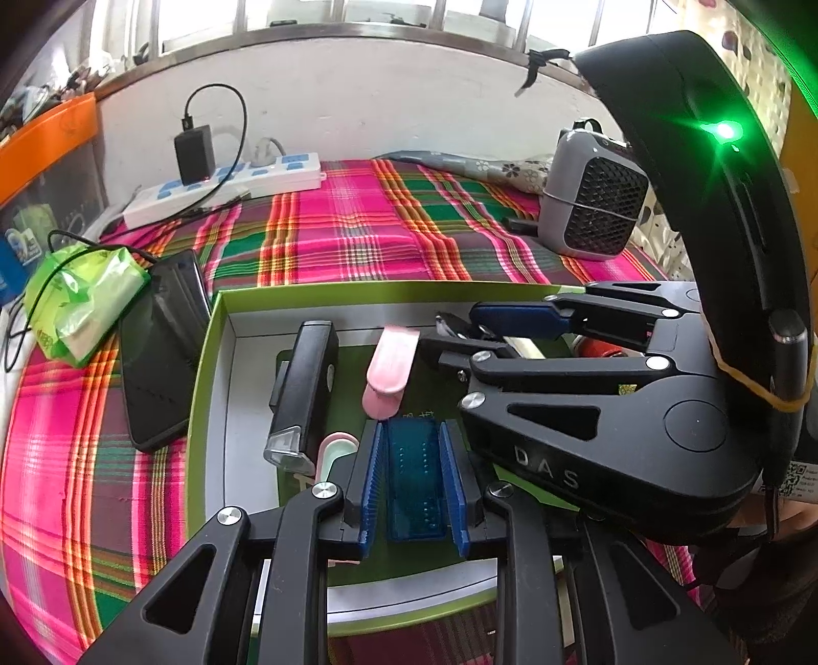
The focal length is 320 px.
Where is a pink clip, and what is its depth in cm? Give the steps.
Location: (387, 375)
Edges: (368, 367), (408, 378)
Span in the image = √((408 - 368)² + (378 - 367)²) = 41 px
Physical span ≈ 1.7 cm
Distance = focal length × physical span / span in the image = 320 × 1.7 / 41 = 13.3 cm
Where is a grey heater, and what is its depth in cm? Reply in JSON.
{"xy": [592, 201], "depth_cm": 22.6}
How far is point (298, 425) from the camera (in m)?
0.107
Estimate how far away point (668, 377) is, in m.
0.062
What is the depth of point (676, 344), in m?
0.073
